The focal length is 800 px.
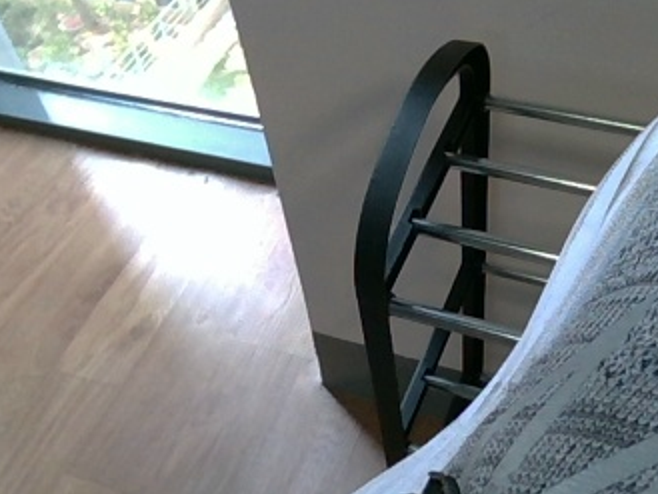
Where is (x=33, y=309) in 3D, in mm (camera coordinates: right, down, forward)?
(-445, 96, 1241)

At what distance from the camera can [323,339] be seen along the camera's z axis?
786 millimetres

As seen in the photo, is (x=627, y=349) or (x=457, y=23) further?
(x=457, y=23)

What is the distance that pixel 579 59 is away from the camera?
47.5 centimetres

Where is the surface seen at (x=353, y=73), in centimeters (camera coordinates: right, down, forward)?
(1.8, -11.9, 56.5)

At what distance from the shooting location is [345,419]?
1022 millimetres

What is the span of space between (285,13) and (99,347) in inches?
29.30

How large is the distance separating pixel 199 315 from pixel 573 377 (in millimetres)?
1113

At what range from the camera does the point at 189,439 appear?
1031 mm

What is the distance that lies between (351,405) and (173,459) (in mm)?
237

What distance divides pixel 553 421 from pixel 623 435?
0.010 metres

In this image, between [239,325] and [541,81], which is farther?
[239,325]

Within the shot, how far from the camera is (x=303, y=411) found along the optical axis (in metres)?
1.039

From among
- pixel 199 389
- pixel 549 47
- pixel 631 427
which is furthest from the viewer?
pixel 199 389

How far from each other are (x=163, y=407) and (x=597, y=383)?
3.381ft

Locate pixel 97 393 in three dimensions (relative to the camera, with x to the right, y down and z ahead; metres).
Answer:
(-0.317, 0.202, 1.107)

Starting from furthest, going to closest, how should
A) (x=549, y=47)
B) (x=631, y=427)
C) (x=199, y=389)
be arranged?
1. (x=199, y=389)
2. (x=549, y=47)
3. (x=631, y=427)

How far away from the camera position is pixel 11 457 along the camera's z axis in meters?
1.052

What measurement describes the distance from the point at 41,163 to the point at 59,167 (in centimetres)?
4.1

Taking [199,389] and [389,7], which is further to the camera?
[199,389]

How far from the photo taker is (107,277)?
1.268 meters

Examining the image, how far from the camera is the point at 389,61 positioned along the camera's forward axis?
0.543m

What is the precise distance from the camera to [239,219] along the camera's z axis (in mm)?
1324
